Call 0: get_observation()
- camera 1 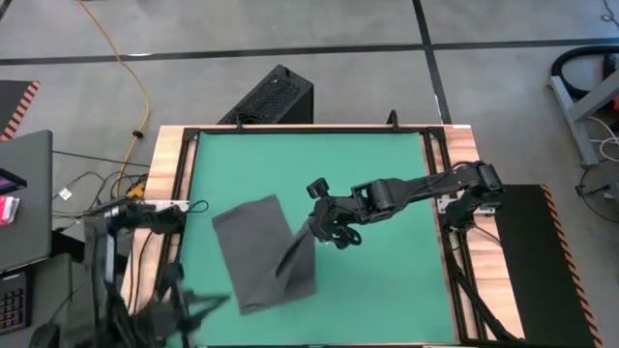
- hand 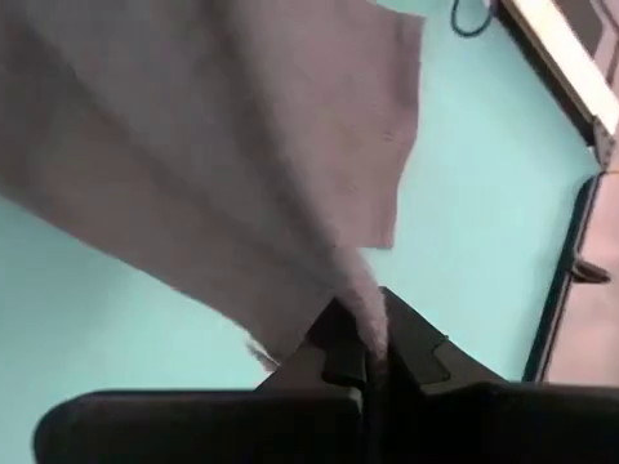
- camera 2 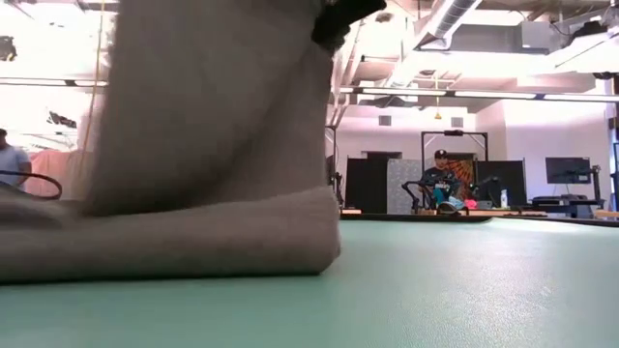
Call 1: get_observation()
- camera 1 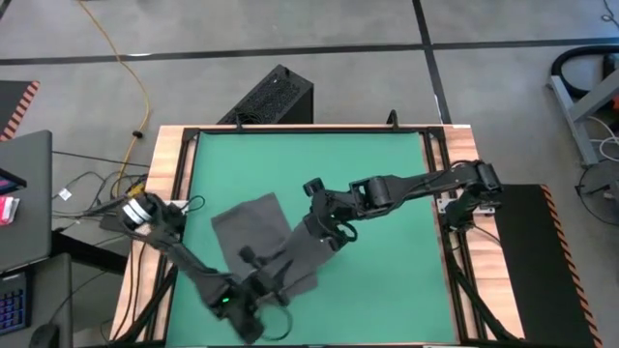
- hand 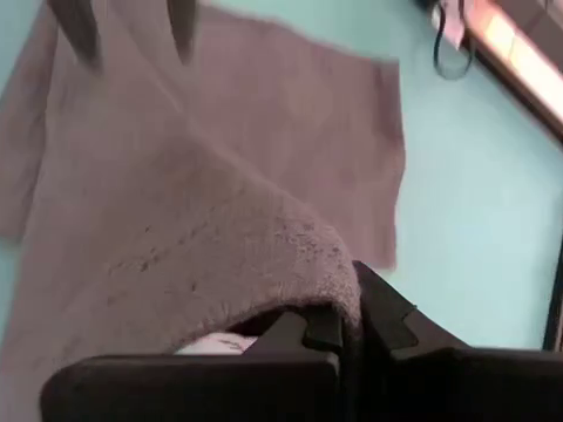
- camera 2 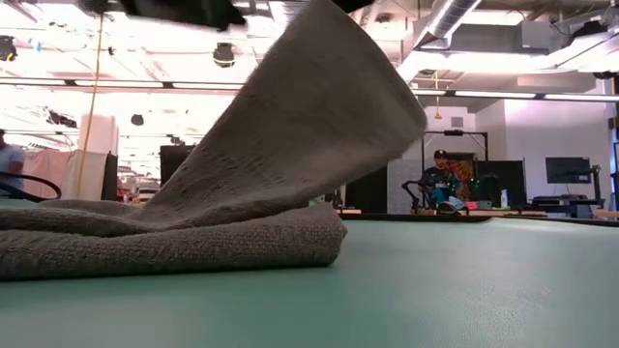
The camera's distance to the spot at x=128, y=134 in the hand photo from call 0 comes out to twenty-six centimetres.
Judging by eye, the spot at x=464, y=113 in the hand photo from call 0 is forty-six centimetres from the camera.
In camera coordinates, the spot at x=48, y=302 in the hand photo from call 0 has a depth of twenty-five centimetres.
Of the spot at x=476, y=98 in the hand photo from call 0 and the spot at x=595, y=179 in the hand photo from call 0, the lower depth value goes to the spot at x=476, y=98 in the hand photo from call 0.
